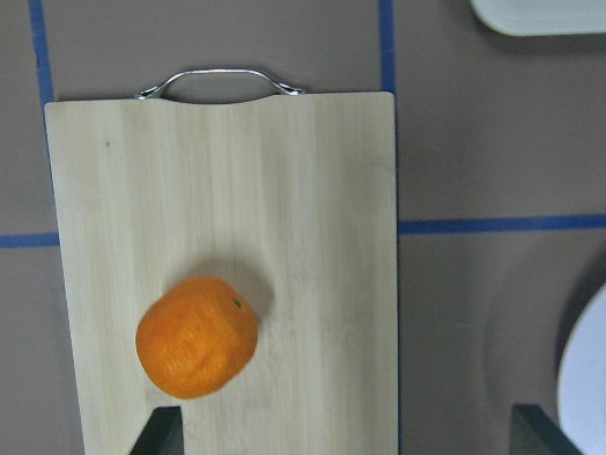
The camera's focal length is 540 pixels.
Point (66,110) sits 36.0 cm from the camera.
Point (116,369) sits 39.7 cm from the camera.
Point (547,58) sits 35.9 cm from the camera.
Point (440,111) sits 36.7 cm from the camera.
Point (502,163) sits 37.3 cm from the camera.
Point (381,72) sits 36.4 cm from the camera.
